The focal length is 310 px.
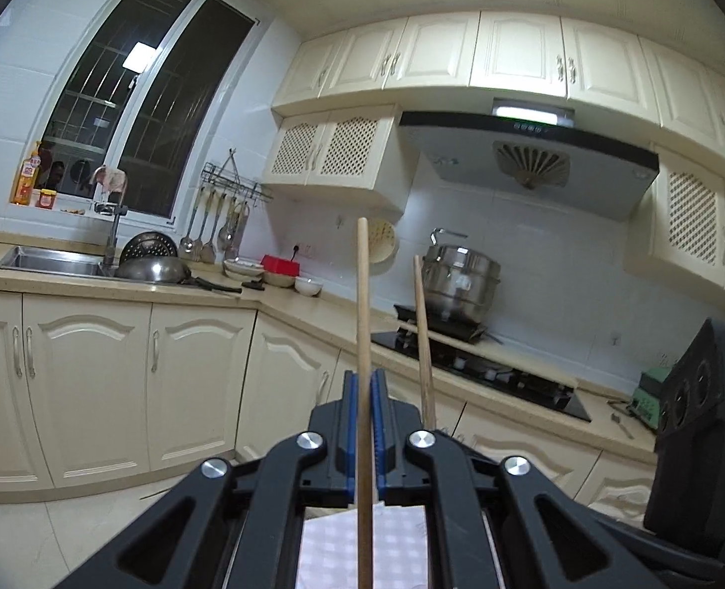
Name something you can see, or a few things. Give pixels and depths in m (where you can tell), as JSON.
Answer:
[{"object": "light wooden chopstick", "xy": [363, 318]}, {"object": "steel pot", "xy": [463, 278], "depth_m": 0.954}, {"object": "window", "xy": [148, 103]}, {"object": "sink", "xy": [49, 261]}]

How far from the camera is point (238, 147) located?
55.27 inches

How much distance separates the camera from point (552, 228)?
111.6 cm

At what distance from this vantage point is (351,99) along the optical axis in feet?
4.028

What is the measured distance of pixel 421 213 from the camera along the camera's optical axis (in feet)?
4.679

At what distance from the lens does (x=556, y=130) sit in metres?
0.685

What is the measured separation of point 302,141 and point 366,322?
5.183 feet

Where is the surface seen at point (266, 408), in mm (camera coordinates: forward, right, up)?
(1074, -365, -432)

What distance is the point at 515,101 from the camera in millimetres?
858

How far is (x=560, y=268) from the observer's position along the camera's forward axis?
1.094 meters

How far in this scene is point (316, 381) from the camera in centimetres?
95.9

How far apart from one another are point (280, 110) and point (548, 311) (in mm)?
1703

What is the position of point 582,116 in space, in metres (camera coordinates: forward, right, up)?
(0.746, 0.783, 0.642)

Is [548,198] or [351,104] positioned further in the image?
[351,104]

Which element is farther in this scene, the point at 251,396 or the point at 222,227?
the point at 222,227

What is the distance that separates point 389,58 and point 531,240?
1024 millimetres

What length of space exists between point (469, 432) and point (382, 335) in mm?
480

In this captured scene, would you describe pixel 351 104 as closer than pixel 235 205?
Yes
